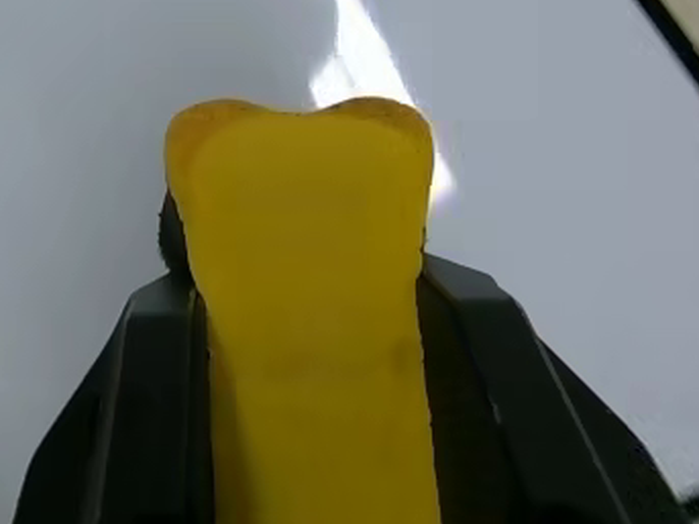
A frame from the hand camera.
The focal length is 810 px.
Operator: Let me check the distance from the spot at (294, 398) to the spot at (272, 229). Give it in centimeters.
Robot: 1.9
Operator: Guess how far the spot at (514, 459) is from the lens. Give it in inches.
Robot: 2.7
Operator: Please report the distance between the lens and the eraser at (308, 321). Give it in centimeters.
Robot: 8.6
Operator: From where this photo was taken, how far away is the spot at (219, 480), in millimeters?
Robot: 80
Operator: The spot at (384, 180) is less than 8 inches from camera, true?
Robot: yes
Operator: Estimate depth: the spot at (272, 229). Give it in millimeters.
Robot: 90
